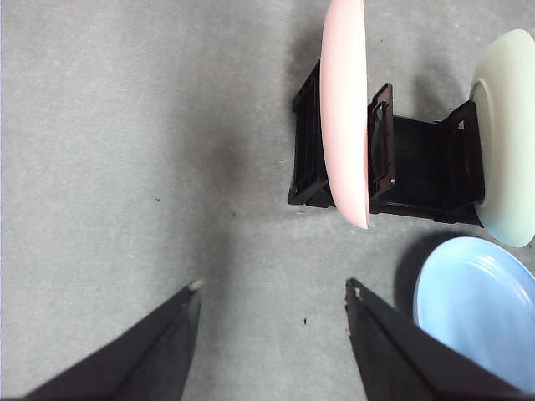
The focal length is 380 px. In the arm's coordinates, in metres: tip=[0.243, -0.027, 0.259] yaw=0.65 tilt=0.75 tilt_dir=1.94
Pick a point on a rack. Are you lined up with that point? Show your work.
Rack: pixel (418, 167)
Where the gripper would land if lowered vertically: (208, 325)
Offset right in the picture ≈ 0.226 m
Offset up in the picture ≈ 0.174 m
Picture right, in the arm's axes = (cos(yaw), sin(yaw)) = (cos(0.65), sin(0.65)) = (0.796, 0.605)
Picture up, in the arm's axes = (-sin(yaw), cos(yaw)) = (-0.605, 0.796)
Move = offset right * picture right + offset up * picture up = 0.226 * (0.796, 0.605) + 0.174 * (-0.605, 0.796) = (0.075, 0.275) m
Goal = tip + move = (0.243, -0.027) + (0.075, 0.275) = (0.318, 0.248) m
Distance to move = sqrt(0.075^2 + 0.275^2) = 0.285 m
Lined up (within 0.02 m)? 0.285 >= 0.02, so no
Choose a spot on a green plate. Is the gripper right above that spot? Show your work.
Green plate: pixel (506, 142)
Where the gripper would land if lowered vertically: (208, 325)
Offset right in the picture ≈ 0.218 m
Offset up in the picture ≈ 0.137 m
Picture right, in the arm's axes = (cos(yaw), sin(yaw)) = (cos(0.65), sin(0.65)) = (0.796, 0.605)
Picture up, in the arm's axes = (-sin(yaw), cos(yaw)) = (-0.605, 0.796)
Move = offset right * picture right + offset up * picture up = 0.218 * (0.796, 0.605) + 0.137 * (-0.605, 0.796) = (0.091, 0.241) m
Goal = tip + move = (0.243, -0.027) + (0.091, 0.241) = (0.334, 0.214) m
Distance to move = sqrt(0.091^2 + 0.241^2) = 0.258 m
Lined up (within 0.02 m)? 0.258 >= 0.02, so no
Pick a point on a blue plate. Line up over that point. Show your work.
Blue plate: pixel (476, 309)
Where the gripper would land if lowered vertically: (208, 325)
Offset right in the picture ≈ 0.283 m
Offset up in the picture ≈ 0.019 m
Picture right, in the arm's axes = (cos(yaw), sin(yaw)) = (cos(0.65), sin(0.65)) = (0.796, 0.605)
Picture up, in the arm's axes = (-sin(yaw), cos(yaw)) = (-0.605, 0.796)
Move = offset right * picture right + offset up * picture up = 0.283 * (0.796, 0.605) + 0.019 * (-0.605, 0.796) = (0.214, 0.186) m
Goal = tip + move = (0.243, -0.027) + (0.214, 0.186) = (0.457, 0.159) m
Distance to move = sqrt(0.214^2 + 0.186^2) = 0.284 m
Lined up before moving (within 0.02 m)? 0.284 >= 0.02, so no
